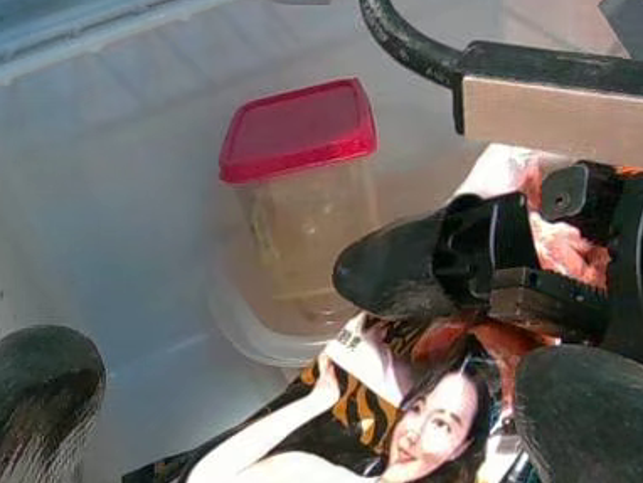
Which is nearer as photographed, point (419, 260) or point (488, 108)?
point (488, 108)

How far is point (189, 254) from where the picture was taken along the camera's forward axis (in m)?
0.35

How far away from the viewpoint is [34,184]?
319mm

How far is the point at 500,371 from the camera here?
0.593ft

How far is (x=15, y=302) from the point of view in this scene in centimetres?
24.5

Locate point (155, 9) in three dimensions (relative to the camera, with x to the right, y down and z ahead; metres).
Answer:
(-0.055, -0.077, 0.228)

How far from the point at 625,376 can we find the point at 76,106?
0.29 meters

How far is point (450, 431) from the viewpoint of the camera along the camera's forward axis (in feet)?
0.60

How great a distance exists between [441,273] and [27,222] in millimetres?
225

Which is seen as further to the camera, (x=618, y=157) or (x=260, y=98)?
(x=260, y=98)

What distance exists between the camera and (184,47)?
33.1cm

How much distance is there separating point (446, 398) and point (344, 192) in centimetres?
11.2

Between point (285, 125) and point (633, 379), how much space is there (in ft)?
0.77

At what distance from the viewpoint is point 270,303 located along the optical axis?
0.30 meters

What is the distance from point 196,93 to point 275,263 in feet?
0.34

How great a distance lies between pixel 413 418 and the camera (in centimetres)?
19.0

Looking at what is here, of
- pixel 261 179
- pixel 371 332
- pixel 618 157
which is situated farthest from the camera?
pixel 261 179

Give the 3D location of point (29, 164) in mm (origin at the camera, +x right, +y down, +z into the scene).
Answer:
(-140, -37, 317)

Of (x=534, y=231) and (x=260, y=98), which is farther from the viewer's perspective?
(x=260, y=98)

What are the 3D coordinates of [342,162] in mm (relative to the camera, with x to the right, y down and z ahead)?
(7, -30, 267)

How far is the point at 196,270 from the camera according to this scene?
0.35 m

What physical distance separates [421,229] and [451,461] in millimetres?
62

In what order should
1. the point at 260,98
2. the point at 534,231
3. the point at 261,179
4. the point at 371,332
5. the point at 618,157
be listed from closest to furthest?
the point at 618,157
the point at 534,231
the point at 371,332
the point at 261,179
the point at 260,98
